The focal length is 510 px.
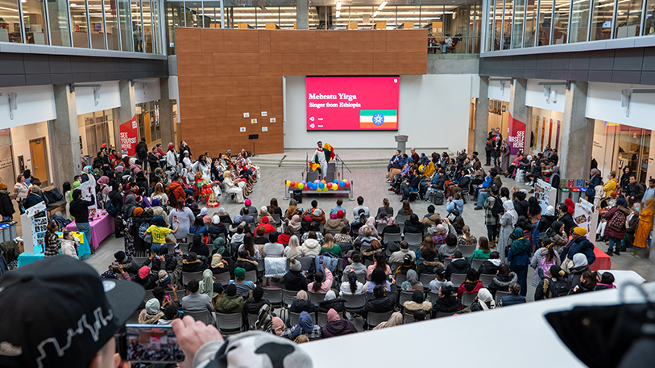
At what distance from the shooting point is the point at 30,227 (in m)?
9.75

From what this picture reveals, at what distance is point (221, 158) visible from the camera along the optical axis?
19227 millimetres

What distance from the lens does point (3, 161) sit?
15.2m

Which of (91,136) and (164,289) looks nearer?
(164,289)

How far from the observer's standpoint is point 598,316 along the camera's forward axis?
80 centimetres

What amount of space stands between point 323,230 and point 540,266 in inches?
177

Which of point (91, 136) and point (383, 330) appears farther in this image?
point (91, 136)

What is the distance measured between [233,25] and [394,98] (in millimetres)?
8953

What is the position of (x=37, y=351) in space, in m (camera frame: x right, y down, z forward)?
(-0.64, 0.37, 1.13)

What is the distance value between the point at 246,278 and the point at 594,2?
12238 millimetres

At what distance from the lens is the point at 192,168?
56.6ft

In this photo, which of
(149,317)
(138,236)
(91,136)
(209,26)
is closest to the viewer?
(149,317)

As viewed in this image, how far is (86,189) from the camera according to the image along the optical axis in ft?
39.6

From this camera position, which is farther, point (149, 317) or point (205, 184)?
point (205, 184)

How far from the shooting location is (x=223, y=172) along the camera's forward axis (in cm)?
1734

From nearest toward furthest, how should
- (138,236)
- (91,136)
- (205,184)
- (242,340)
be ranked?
1. (242,340)
2. (138,236)
3. (205,184)
4. (91,136)

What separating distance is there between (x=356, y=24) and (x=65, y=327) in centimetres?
2578

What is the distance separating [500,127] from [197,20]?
649 inches

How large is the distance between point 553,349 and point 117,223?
13004 mm

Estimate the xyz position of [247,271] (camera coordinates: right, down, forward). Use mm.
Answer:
(-1373, 1503, 8818)

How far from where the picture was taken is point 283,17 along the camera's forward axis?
25815 mm

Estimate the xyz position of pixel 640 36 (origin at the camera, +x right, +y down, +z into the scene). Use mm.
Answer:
(7118, -3350, 11841)

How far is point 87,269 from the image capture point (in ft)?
4.26
